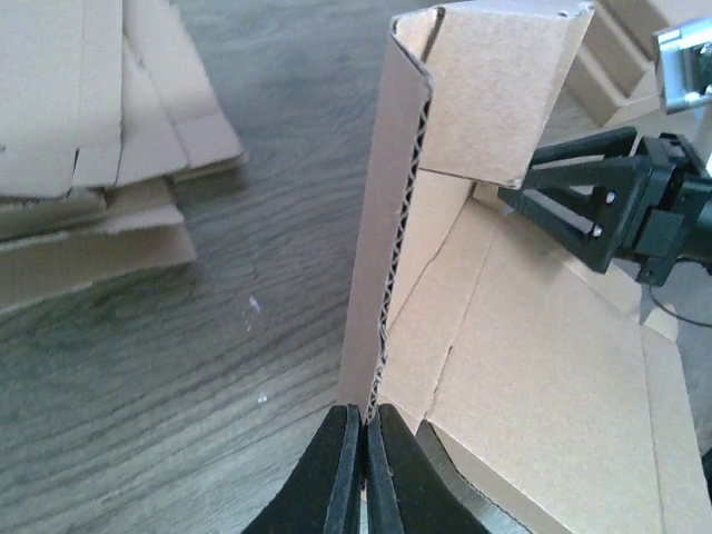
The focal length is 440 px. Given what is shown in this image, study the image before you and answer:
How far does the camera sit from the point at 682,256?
25.5 centimetres

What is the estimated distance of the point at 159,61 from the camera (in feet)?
1.14

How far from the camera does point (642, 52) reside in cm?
44.9

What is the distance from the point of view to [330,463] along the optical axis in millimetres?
65

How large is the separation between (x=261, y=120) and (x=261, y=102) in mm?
20

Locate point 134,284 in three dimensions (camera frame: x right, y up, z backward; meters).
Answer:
(-0.147, -0.009, -0.282)

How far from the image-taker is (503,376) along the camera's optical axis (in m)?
0.21

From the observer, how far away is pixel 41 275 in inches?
9.40

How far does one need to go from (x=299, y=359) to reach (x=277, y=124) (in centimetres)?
20.0

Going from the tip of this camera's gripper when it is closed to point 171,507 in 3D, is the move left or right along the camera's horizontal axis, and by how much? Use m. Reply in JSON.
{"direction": "left", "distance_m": 0.105}

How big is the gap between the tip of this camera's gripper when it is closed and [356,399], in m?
0.006

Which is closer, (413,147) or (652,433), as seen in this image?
(413,147)

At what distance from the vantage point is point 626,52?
17.79 inches

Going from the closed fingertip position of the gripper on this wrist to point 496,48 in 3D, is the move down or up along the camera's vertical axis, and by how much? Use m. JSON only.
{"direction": "up", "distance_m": 0.083}

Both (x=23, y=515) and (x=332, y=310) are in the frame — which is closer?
(x=23, y=515)

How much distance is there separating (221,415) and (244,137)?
0.21m

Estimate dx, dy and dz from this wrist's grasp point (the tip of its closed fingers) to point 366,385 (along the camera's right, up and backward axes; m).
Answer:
(0.001, 0.011, 0.004)

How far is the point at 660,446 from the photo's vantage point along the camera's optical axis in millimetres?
226

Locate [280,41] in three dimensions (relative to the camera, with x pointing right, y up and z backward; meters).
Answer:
(-0.075, 0.215, -0.405)

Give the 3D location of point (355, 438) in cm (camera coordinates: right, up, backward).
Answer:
(-0.1, -2.9, -7.6)

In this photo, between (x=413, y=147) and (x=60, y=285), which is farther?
(x=60, y=285)

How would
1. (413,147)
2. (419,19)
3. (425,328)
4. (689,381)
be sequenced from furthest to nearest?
1. (689,381)
2. (425,328)
3. (419,19)
4. (413,147)

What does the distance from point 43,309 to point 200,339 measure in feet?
0.31

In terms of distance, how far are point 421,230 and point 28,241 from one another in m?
0.20

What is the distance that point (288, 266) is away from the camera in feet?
1.04

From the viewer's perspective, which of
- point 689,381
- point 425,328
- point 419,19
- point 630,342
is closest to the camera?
point 419,19

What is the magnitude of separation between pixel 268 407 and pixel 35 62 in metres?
0.30
